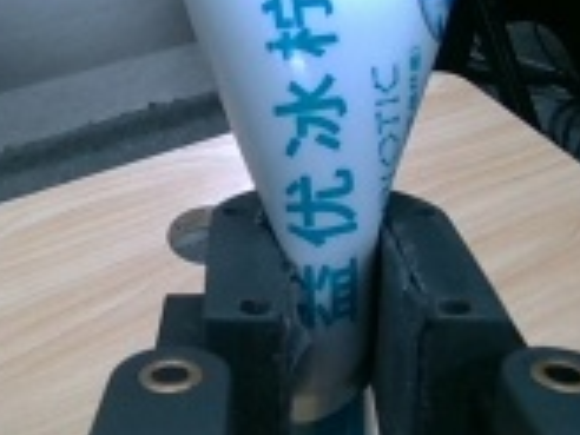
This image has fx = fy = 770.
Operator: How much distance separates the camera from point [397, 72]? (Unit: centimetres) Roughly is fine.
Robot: 8 cm
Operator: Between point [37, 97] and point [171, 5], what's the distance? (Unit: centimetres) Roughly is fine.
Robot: 51 cm
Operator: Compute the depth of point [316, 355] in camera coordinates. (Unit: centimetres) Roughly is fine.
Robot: 10 cm
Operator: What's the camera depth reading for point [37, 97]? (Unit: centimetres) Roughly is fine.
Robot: 163 cm
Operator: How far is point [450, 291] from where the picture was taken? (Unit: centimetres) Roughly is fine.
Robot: 8 cm
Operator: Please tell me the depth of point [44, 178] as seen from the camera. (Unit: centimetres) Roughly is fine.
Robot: 144 cm
